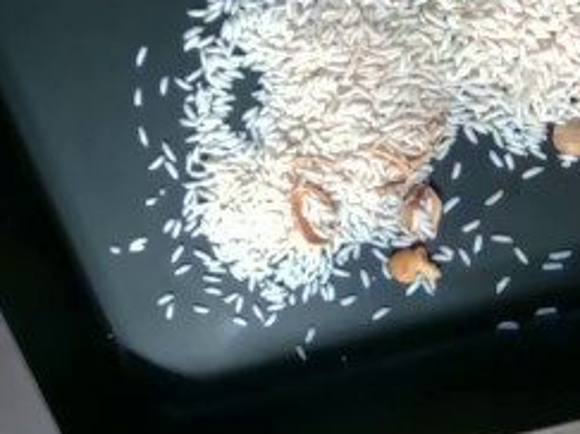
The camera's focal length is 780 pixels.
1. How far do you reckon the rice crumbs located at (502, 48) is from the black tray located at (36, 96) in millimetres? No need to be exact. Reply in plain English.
Going straight from the rice crumbs located at (502, 48) to the black tray located at (36, 96) covers 146 mm.
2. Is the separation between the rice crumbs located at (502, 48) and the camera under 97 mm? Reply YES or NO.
NO
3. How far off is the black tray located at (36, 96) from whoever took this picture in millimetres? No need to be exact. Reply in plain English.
The black tray located at (36, 96) has a depth from the camera of 247 mm.
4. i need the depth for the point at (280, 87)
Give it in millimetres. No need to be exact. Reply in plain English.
The z-distance from the camera to the point at (280, 87) is 237 mm.
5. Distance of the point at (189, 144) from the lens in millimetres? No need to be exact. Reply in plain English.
The depth of the point at (189, 144) is 248 mm.
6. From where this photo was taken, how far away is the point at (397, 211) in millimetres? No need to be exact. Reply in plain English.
The point at (397, 211) lies at roughly 249 mm from the camera.
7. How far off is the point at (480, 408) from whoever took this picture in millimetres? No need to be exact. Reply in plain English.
Looking through the camera, the point at (480, 408) is about 244 mm away.
